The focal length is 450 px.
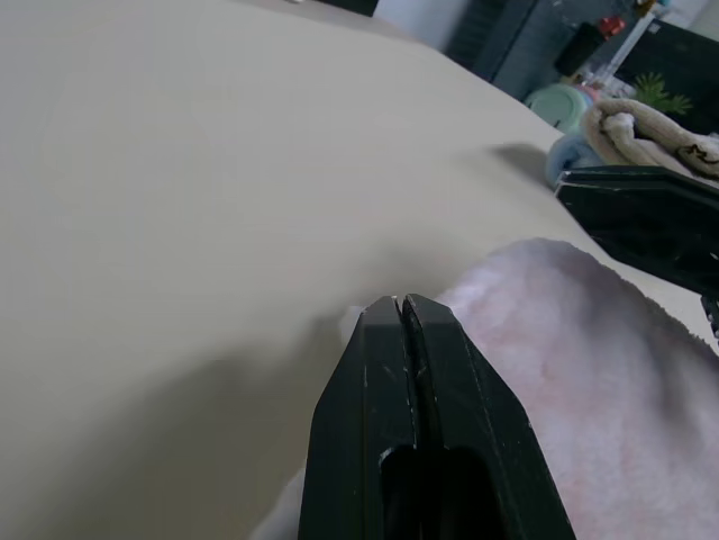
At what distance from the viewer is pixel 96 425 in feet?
0.296

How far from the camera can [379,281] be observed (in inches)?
6.63

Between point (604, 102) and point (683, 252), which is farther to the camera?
point (604, 102)

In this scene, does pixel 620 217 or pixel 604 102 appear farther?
pixel 604 102

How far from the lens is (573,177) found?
0.469ft

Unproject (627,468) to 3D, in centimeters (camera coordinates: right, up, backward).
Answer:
(6.4, -4.7, -10.5)

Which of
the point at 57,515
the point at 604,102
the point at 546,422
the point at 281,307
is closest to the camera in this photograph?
the point at 57,515

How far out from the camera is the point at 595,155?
1.193ft

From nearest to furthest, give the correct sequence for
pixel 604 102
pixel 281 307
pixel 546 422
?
pixel 546 422, pixel 281 307, pixel 604 102

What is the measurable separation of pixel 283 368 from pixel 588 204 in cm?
10.9

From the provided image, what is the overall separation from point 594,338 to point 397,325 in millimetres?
81

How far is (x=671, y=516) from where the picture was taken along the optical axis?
10.0cm

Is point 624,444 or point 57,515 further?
point 624,444

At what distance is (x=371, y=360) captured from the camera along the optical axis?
71 millimetres

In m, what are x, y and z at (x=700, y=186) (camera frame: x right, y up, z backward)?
(0.104, 0.026, -0.133)

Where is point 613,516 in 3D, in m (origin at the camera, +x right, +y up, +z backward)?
(0.055, -0.053, -0.095)

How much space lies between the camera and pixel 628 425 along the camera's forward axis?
11.3cm

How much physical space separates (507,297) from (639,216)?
0.188ft

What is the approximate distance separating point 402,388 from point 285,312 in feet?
0.254

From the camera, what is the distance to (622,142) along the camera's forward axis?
0.342m

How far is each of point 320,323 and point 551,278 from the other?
74mm

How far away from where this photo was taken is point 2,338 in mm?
96

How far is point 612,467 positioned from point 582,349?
0.033 metres
